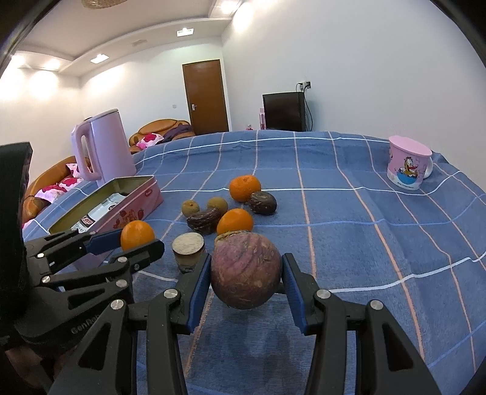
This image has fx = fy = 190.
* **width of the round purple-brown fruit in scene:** 1.6 inches
